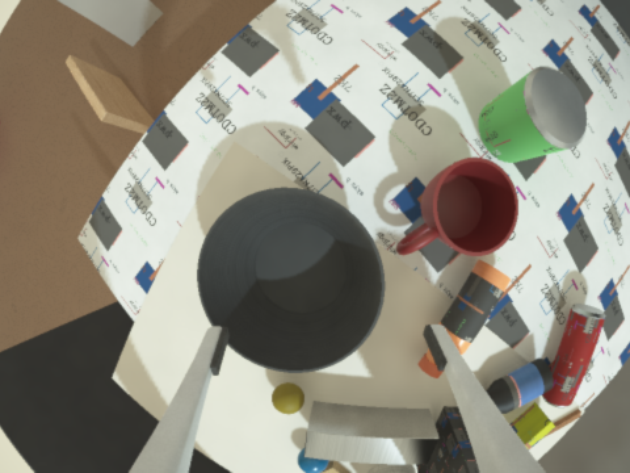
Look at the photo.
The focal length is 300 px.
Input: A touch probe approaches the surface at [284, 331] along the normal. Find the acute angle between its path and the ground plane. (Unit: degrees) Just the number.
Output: 27
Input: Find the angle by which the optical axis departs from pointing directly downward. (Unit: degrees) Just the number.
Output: 9
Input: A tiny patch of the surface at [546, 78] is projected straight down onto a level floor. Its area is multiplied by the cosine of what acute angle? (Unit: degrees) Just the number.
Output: 0
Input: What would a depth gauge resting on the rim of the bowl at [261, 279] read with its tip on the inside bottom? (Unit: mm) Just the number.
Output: 74
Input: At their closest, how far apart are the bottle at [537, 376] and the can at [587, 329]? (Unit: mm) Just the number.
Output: 6
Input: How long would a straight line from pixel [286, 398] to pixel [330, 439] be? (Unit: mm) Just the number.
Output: 68
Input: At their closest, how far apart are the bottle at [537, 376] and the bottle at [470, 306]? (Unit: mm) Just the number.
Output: 71
